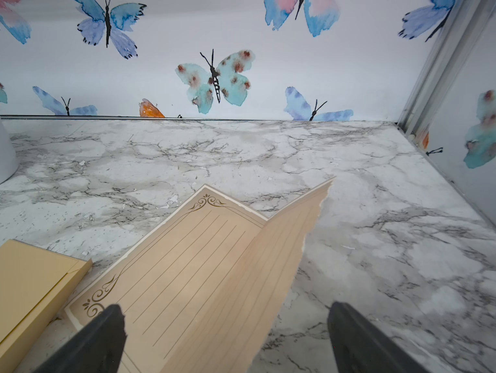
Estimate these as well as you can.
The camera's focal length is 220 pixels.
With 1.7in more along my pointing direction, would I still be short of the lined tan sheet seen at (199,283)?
yes
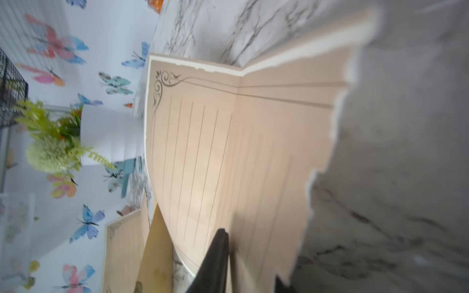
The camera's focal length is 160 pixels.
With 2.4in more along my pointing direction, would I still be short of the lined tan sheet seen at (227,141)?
no
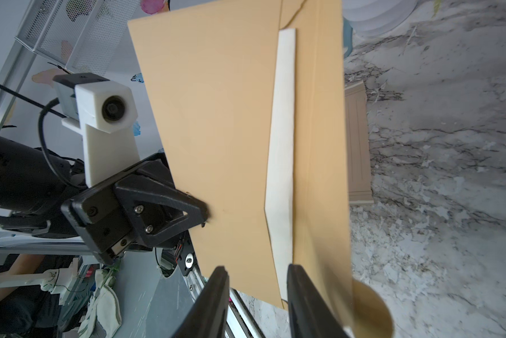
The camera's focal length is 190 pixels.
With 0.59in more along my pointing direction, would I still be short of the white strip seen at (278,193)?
yes
